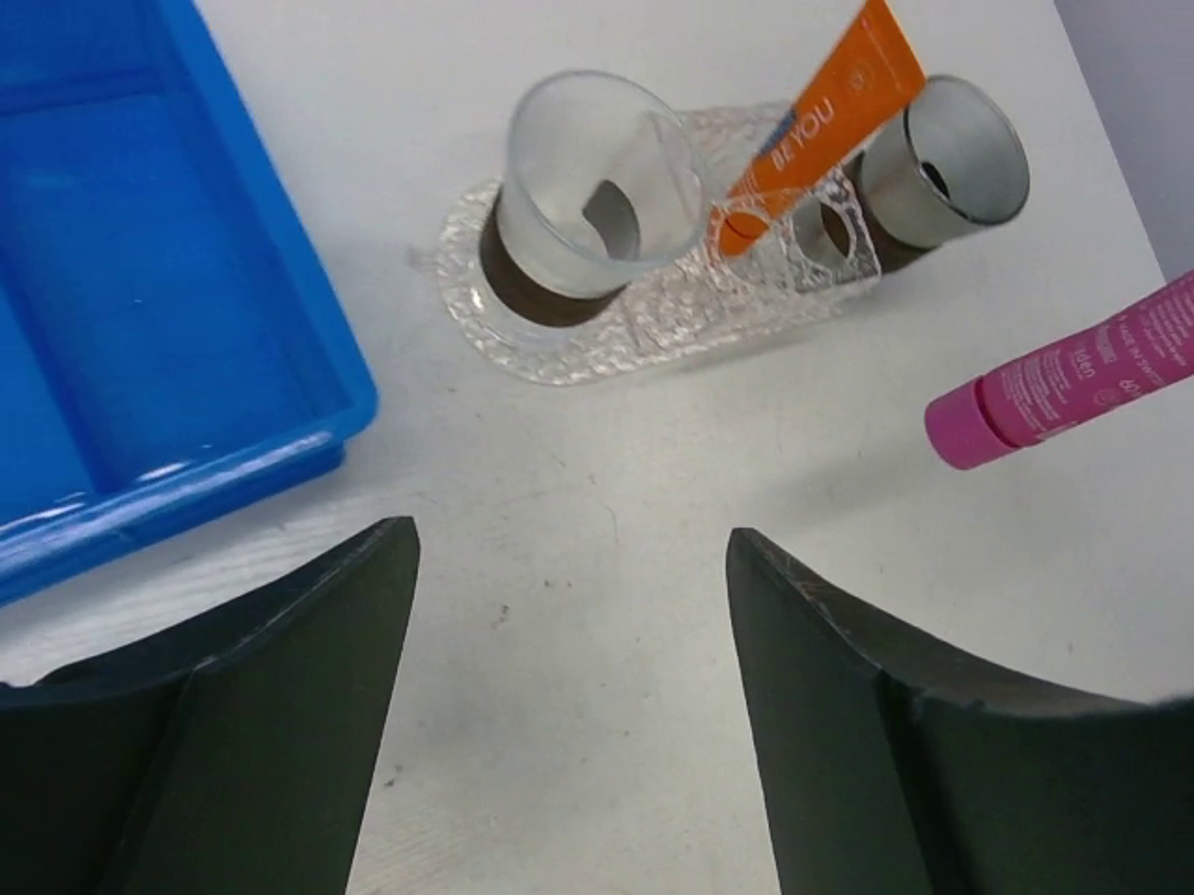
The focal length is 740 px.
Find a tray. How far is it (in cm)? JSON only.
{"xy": [183, 377], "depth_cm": 30.1}
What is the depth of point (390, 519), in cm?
14.4
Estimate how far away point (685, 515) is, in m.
0.383
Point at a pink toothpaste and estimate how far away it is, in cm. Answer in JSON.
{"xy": [1138, 353], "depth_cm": 20.6}
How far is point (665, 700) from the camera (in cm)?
35.7
